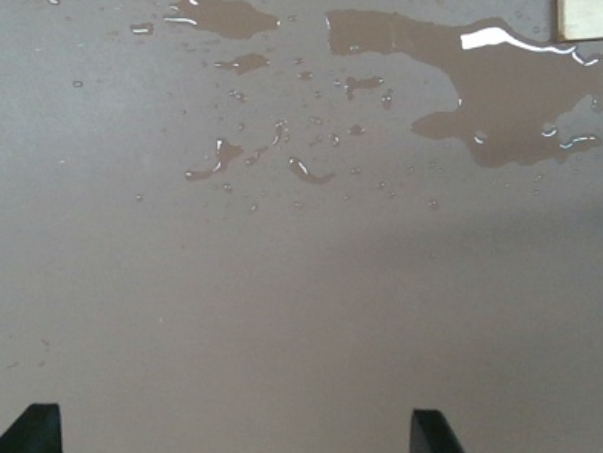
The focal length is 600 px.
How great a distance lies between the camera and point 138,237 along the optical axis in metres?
0.614

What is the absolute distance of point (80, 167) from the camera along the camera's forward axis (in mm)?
596

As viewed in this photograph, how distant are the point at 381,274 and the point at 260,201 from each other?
0.151 metres

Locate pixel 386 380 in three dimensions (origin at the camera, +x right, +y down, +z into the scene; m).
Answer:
(0.093, 0.170, 0.661)

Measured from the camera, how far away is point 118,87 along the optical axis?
58.4 cm

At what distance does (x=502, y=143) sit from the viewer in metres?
0.619

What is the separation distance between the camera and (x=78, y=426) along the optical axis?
0.649 metres

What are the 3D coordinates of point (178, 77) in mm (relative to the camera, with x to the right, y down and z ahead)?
(-123, -149, 585)

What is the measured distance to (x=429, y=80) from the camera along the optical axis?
1.975 ft

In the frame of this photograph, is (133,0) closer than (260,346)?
Yes

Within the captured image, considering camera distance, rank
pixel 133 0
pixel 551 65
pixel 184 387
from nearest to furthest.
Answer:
pixel 133 0 < pixel 551 65 < pixel 184 387

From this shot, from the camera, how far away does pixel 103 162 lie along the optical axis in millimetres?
597

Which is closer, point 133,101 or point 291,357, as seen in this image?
point 133,101

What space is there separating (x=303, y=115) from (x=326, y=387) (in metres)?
0.297

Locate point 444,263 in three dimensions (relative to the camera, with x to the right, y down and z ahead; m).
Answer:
(0.152, 0.040, 0.640)

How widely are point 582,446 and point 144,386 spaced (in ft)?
1.640

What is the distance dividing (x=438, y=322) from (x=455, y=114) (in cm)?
22.3

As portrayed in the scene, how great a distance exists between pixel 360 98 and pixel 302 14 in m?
0.101

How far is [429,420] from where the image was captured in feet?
0.466

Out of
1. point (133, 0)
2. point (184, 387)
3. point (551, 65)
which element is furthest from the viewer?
point (184, 387)

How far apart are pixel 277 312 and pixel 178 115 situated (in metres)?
0.232

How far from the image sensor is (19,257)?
609 mm
